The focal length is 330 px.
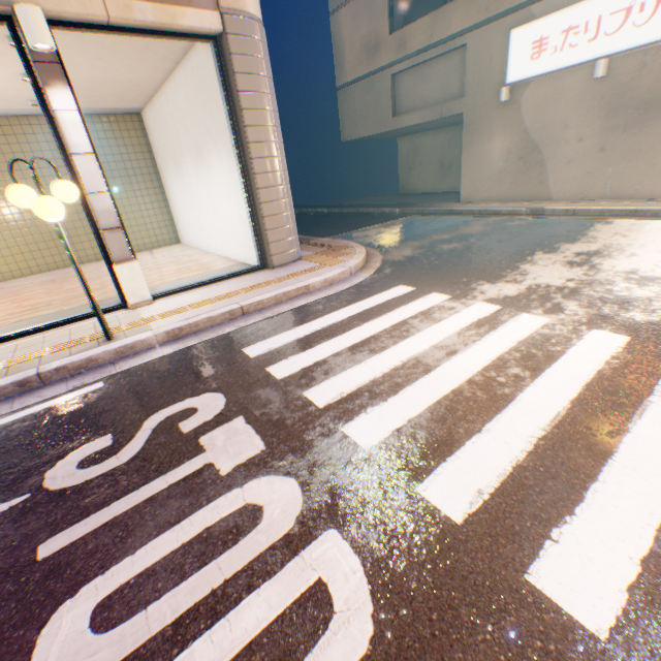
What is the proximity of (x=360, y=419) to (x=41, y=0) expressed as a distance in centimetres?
684

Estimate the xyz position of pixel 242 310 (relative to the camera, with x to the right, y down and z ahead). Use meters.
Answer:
(-1.49, -0.34, 5.56)

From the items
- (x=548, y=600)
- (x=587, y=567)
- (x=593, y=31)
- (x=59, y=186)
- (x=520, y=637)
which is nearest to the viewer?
(x=520, y=637)

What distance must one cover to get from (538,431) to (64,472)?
3.93 m

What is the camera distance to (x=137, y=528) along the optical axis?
2.26 metres

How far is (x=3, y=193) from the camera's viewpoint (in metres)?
9.84

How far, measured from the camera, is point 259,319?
5.41 metres

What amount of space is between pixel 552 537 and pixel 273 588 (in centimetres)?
159

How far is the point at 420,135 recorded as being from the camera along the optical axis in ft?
63.6

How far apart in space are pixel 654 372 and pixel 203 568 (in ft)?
13.2

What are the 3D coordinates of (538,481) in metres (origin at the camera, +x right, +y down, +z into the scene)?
(1.38, 1.01, 2.20)

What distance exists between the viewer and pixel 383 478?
2.37 metres

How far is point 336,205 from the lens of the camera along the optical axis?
20.9m

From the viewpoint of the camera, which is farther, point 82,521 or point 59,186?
point 59,186

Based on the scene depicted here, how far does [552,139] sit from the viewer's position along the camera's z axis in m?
10.9

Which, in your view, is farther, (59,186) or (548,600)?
(59,186)

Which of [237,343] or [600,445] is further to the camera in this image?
[237,343]

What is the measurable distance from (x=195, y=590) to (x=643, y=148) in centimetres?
1374

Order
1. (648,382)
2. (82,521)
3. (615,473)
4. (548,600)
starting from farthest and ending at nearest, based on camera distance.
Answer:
(648,382), (82,521), (615,473), (548,600)

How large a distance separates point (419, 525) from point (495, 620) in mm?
547

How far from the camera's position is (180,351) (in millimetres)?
4711

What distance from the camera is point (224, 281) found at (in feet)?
23.4

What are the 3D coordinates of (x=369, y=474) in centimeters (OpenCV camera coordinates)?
(28, 105, 242)
